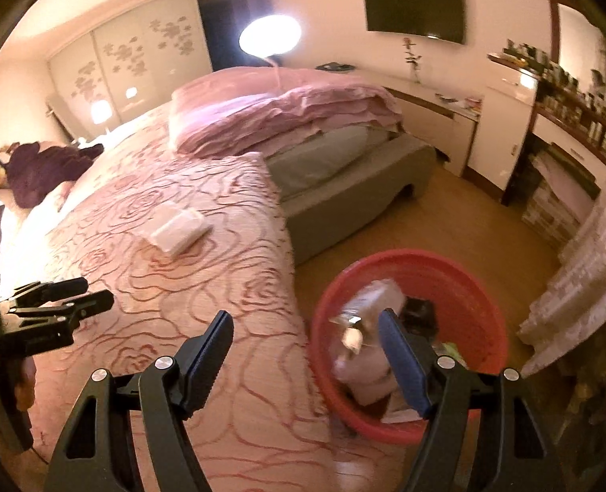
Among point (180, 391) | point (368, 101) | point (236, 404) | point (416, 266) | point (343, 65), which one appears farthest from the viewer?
point (343, 65)

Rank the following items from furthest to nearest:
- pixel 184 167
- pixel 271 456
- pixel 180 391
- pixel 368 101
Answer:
pixel 368 101 → pixel 184 167 → pixel 271 456 → pixel 180 391

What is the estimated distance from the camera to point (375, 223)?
1.046 meters

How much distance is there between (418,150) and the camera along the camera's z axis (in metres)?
0.899

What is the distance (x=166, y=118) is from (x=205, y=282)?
1509mm

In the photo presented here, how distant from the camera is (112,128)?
238.1 cm

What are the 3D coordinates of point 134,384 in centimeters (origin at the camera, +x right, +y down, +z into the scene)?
(-6.0, 4.8, 6.1)

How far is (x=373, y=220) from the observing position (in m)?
1.060

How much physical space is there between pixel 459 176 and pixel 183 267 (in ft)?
5.030

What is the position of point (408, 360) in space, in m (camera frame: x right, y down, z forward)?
(0.038, 0.041, 0.076)

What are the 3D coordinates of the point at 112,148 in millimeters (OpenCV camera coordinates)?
(-1236, -645, 1143)

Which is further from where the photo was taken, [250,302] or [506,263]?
[506,263]

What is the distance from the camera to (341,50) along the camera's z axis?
194.8 centimetres

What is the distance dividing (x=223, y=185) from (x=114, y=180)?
1.231 ft

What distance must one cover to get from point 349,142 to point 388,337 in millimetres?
830

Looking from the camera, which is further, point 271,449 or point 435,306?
point 435,306

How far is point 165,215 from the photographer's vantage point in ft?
0.893

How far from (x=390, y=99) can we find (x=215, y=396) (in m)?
1.075

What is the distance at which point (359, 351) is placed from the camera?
0.184 m

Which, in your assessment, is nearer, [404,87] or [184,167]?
[184,167]

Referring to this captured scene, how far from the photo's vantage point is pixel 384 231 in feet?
3.319

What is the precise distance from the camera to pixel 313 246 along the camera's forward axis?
3.011 ft

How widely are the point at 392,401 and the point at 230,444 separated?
0.203 meters
